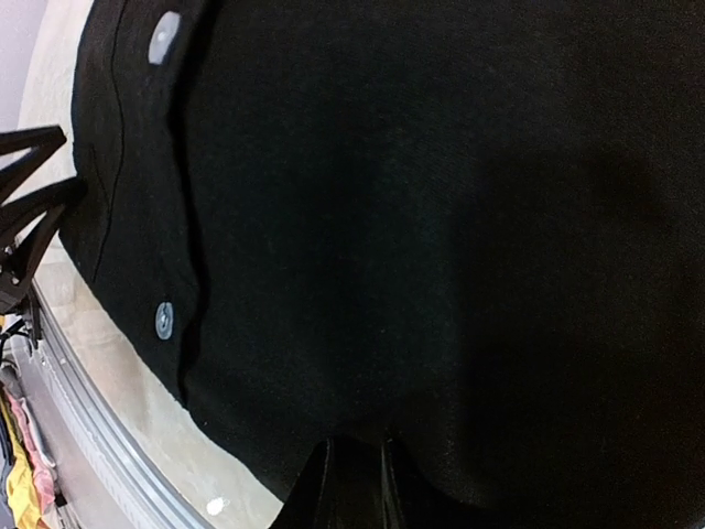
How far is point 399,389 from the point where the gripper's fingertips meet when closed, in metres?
0.022

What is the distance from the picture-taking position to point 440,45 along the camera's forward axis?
0.078 metres

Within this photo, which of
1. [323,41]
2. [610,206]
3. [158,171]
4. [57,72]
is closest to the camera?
[610,206]

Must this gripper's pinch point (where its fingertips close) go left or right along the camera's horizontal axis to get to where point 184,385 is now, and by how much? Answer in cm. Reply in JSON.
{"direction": "left", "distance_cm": 7.2}

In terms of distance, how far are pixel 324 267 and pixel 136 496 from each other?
0.280 meters

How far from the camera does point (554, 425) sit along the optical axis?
74mm

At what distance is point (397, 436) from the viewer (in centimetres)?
9.6

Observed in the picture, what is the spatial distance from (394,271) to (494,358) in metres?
0.033

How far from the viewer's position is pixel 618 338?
0.217ft

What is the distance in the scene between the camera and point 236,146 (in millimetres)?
113

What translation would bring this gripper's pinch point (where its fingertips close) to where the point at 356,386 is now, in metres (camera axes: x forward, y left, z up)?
(0.010, 0.001, 0.018)

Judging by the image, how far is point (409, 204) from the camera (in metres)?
0.090

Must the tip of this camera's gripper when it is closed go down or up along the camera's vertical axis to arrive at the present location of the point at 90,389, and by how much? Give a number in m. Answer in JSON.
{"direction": "down", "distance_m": 0.051}

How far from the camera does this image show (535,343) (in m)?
0.076

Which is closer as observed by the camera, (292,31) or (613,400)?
(613,400)

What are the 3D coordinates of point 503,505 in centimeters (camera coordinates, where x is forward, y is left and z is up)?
(8.1, -4.0, -6.5)

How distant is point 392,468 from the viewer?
79 millimetres

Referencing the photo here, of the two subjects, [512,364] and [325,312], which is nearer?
[512,364]

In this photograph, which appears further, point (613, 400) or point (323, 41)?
point (323, 41)

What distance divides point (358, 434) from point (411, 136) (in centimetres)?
8.4

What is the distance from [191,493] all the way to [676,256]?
241 mm

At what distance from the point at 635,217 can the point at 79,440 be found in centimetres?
45.7

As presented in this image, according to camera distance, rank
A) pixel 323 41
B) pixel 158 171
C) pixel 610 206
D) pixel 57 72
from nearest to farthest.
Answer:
pixel 610 206 < pixel 323 41 < pixel 158 171 < pixel 57 72

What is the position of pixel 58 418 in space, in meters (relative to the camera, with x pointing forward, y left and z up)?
(0.333, 0.361, -0.190)

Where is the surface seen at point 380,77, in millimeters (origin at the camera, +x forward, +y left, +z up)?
(87, -7, 47)

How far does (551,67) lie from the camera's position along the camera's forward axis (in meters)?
0.066

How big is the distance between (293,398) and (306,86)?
0.311 ft
